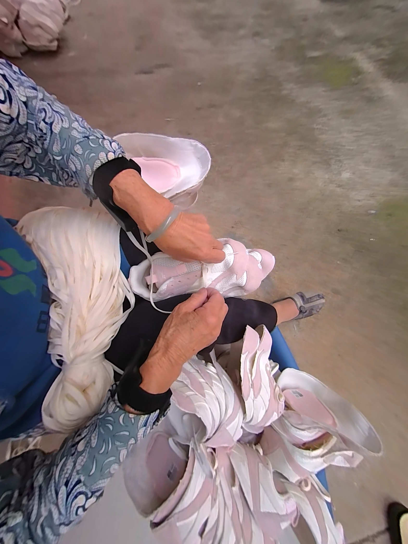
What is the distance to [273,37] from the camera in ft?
3.871

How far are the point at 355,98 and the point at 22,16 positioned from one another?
6.537 feet

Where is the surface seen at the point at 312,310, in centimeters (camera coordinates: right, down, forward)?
(35.3, 12.4, 56.8)

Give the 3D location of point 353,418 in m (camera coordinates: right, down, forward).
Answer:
(0.315, 0.308, 0.368)

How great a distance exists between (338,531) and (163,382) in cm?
51.9

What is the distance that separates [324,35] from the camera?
1238mm

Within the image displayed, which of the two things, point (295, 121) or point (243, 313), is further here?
point (295, 121)

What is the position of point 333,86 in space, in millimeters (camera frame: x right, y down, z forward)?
(774, -1108, 1045)

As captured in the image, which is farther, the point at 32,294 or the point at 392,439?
the point at 392,439

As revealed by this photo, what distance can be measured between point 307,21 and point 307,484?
7.908 feet

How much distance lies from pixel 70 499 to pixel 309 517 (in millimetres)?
460

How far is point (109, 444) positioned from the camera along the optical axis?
7.18 inches

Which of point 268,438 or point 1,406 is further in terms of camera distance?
point 268,438

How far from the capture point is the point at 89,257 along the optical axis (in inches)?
12.11

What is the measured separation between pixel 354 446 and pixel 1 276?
0.596 meters

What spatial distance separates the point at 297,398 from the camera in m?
0.445

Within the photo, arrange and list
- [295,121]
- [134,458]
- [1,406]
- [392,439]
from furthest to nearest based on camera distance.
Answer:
[295,121], [392,439], [134,458], [1,406]

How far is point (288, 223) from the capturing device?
792 mm

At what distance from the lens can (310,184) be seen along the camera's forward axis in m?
0.849

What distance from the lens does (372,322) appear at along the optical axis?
67.8 cm

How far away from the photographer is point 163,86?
3.541 ft

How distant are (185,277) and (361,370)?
0.784m

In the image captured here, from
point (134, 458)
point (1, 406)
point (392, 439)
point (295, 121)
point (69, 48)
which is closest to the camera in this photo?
point (1, 406)
